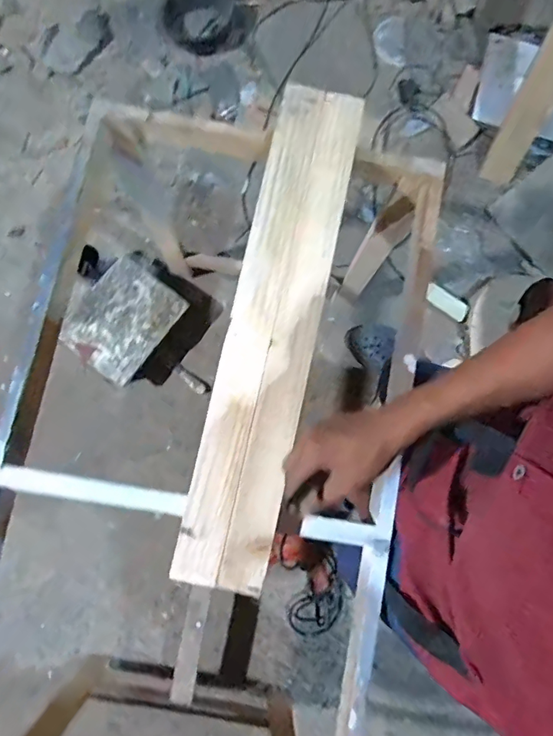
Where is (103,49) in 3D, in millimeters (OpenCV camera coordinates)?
(-629, -1159, 1697)

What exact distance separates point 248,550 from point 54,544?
1.00 metres

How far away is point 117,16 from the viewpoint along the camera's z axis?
1663 millimetres

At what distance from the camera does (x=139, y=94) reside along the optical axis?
1684 millimetres

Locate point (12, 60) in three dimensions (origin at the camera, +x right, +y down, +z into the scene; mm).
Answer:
(-985, -1148, 1743)

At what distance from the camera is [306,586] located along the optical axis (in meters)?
1.33

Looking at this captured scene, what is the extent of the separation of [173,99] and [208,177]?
39.9 centimetres

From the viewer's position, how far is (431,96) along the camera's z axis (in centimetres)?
168.5

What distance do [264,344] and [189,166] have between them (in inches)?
43.61

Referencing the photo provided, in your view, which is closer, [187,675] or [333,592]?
[187,675]

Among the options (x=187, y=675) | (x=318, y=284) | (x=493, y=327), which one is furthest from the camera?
(x=493, y=327)

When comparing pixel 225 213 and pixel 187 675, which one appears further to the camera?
pixel 225 213

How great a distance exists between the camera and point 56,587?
1351 millimetres

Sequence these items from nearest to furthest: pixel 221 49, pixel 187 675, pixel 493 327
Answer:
pixel 187 675
pixel 493 327
pixel 221 49

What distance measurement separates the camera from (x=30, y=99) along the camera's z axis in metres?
1.74

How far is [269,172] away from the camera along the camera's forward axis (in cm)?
68.1

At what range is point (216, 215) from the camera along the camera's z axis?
150.8 centimetres

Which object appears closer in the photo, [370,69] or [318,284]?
[318,284]

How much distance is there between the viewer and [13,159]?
1.61 m

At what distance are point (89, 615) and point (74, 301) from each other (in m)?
0.91

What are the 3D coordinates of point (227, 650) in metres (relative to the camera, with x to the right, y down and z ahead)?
(-0.137, 0.800, 1.319)

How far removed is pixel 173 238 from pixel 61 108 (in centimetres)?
78.1

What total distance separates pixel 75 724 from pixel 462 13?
104.86 inches
